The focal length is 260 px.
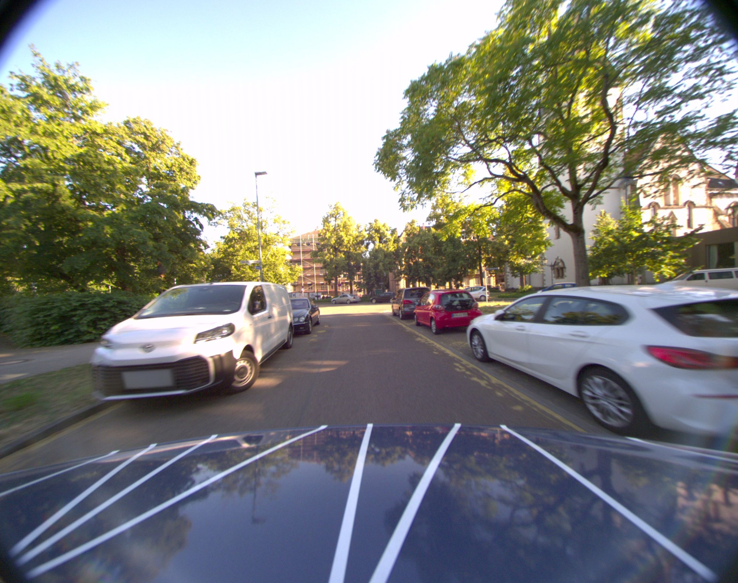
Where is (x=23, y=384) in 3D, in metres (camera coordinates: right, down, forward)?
(-7.19, 1.87, 5.37)

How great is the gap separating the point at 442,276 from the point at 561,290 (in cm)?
1281

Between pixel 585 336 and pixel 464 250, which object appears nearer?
pixel 585 336

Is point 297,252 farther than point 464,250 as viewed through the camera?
Yes

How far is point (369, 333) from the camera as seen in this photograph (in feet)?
34.7

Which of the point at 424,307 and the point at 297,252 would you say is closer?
the point at 424,307

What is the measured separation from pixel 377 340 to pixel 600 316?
6391 millimetres

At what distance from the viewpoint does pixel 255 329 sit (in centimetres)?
486

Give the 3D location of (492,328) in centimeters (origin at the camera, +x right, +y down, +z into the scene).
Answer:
(222, 61, 472)

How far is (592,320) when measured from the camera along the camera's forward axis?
9.43 ft

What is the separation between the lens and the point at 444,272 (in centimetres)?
3375

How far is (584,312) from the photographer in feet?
10.1

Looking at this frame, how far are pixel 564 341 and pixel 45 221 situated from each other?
65.3ft

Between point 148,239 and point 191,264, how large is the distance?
17.5ft

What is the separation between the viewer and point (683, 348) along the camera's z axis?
213 centimetres

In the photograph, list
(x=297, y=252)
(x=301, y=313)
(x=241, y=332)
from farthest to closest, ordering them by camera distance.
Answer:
(x=297, y=252) > (x=301, y=313) > (x=241, y=332)

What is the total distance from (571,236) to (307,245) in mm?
59855

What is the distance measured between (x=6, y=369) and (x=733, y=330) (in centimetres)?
1336

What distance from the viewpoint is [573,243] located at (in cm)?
1175

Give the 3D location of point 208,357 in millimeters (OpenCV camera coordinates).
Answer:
(-2218, 865, 3554)

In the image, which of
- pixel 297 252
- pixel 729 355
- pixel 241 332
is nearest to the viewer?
pixel 729 355

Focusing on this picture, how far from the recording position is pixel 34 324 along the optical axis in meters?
9.67

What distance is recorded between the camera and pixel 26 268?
44.0ft
